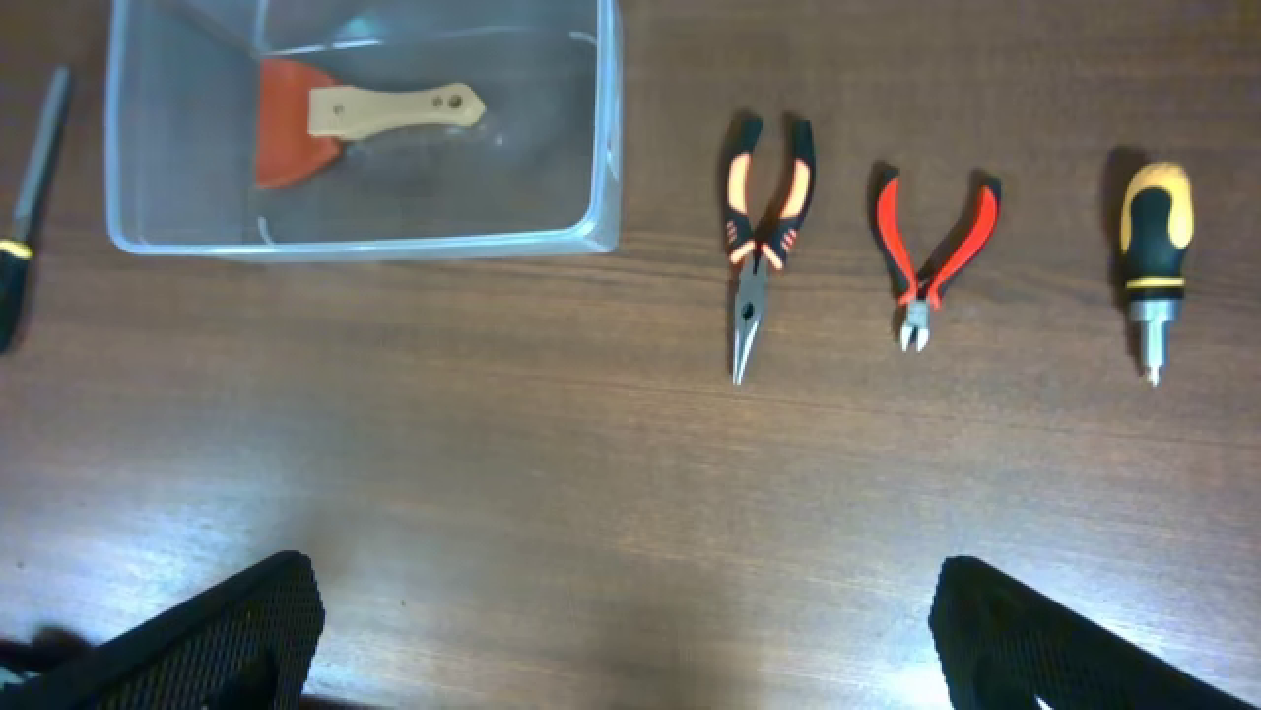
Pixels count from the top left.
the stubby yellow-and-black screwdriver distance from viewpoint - 344 mm
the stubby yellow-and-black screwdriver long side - 124 mm
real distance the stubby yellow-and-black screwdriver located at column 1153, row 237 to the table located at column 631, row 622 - 377 mm
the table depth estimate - 417 mm
